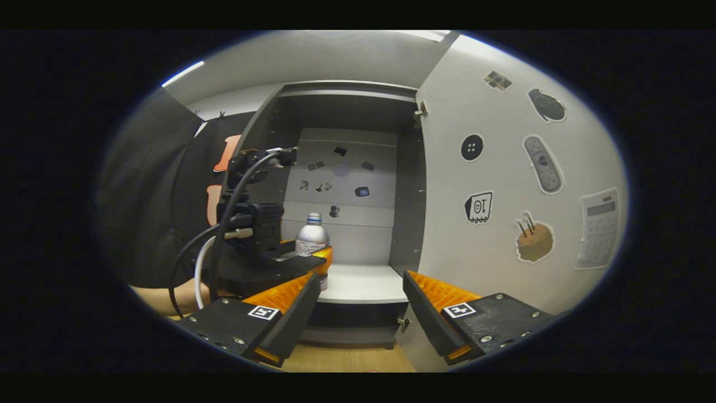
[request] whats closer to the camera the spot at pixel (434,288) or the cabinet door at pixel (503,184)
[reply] That's the spot at pixel (434,288).
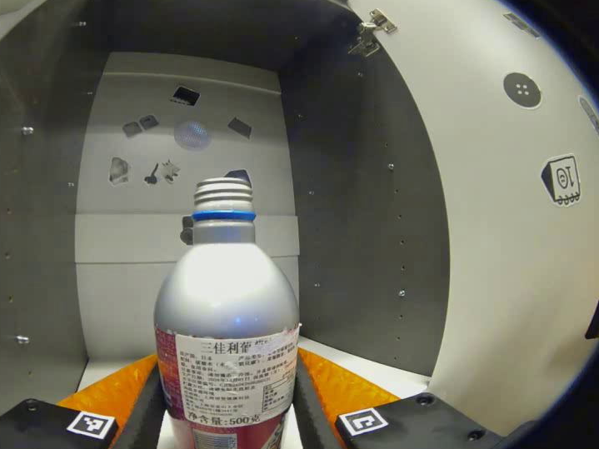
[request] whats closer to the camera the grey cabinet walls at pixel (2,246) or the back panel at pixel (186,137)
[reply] That's the grey cabinet walls.
